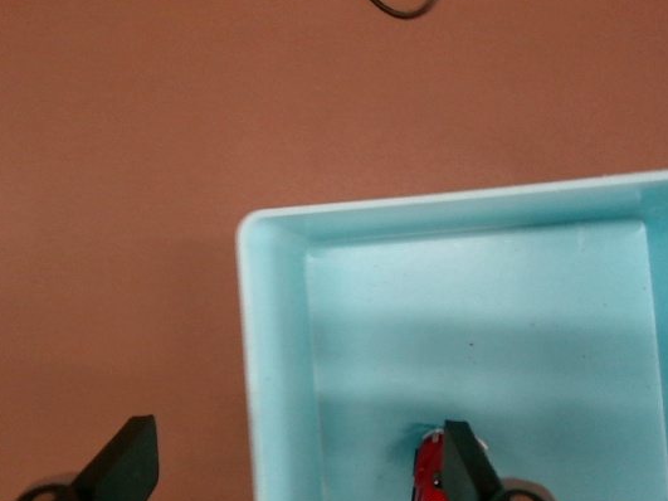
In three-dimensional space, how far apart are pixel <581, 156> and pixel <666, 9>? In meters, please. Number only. 0.107
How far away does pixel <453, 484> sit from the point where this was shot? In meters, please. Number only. 0.132
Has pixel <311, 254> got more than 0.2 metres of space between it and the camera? yes
